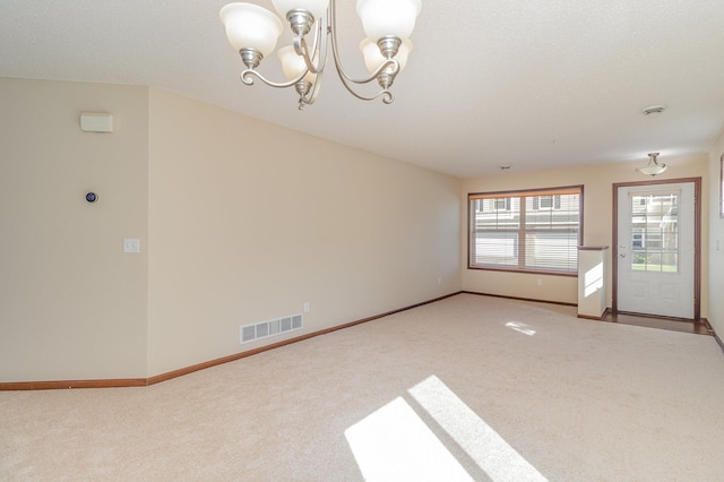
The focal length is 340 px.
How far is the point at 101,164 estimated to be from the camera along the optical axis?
108 inches

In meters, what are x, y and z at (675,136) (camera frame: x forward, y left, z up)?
(3.85, -3.60, 1.20)

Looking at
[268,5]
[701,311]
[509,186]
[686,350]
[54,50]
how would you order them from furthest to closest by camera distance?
[509,186] → [701,311] → [686,350] → [54,50] → [268,5]

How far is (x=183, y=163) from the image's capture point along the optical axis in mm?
2973

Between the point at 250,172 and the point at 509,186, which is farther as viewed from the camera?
the point at 509,186

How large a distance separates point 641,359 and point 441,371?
2090 mm

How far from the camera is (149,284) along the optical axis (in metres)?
2.80

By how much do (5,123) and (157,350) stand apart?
2138mm

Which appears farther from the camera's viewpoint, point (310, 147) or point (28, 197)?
point (310, 147)

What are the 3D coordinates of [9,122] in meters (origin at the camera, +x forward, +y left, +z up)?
(2.64, 2.77, 0.93)

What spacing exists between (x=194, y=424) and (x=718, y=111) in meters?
5.08

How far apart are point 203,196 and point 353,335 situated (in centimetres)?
231

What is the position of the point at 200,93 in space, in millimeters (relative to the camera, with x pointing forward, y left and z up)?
(2855, 1369, 1254)

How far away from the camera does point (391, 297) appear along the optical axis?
524cm

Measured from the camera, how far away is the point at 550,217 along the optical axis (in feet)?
19.9

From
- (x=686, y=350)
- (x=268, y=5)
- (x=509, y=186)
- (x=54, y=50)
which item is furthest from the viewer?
(x=509, y=186)

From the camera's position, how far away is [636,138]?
3.96 metres

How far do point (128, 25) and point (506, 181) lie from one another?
6093mm

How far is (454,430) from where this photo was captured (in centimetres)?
216

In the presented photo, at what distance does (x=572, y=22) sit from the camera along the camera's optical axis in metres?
1.84

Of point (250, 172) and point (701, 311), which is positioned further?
point (701, 311)

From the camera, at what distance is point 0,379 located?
265 cm

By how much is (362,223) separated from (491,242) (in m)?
3.34
